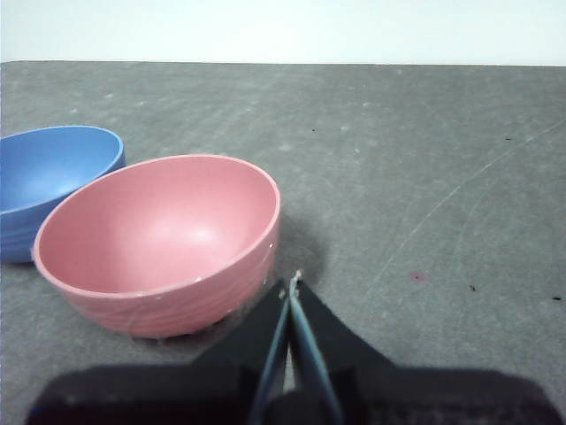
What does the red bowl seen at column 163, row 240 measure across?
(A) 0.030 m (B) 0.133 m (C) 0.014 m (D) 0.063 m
(B) 0.133 m
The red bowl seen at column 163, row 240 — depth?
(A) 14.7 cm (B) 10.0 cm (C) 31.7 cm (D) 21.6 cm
(C) 31.7 cm
